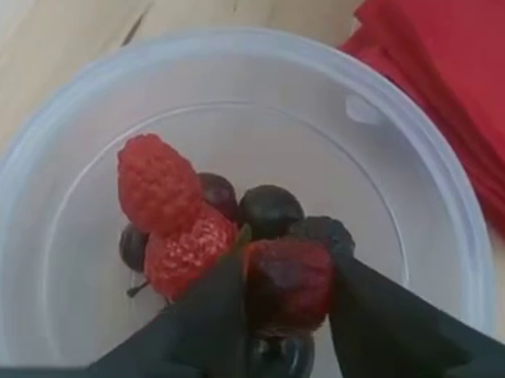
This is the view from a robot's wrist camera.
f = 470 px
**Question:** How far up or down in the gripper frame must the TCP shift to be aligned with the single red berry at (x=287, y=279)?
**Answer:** Up 0.008 m

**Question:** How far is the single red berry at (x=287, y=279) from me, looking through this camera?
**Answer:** 0.094 m

